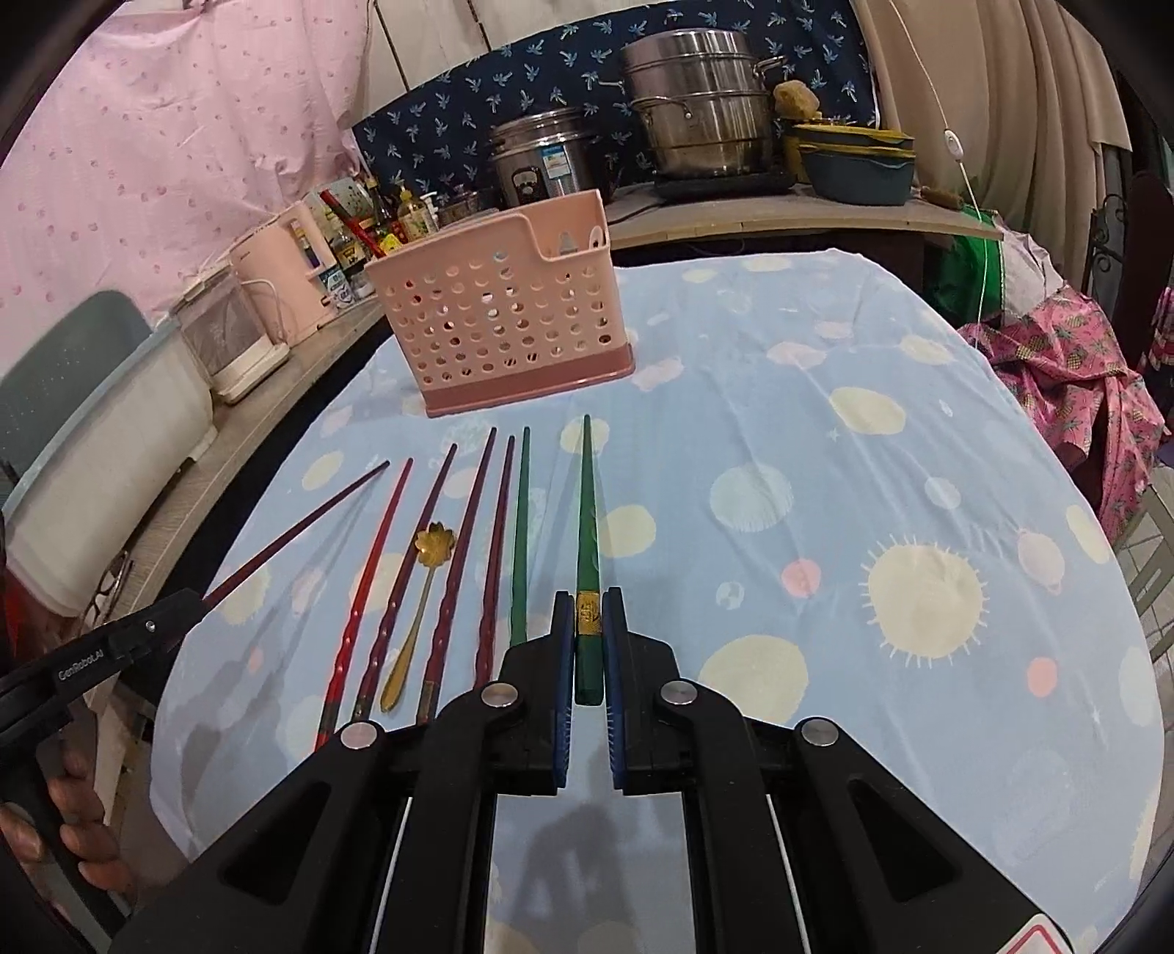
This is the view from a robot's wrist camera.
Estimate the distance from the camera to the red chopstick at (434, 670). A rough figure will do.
20 centimetres.
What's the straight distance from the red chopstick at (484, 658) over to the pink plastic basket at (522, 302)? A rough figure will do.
24 centimetres.
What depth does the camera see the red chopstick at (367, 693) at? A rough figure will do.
20 centimetres.
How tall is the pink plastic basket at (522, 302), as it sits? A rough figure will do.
14 centimetres.
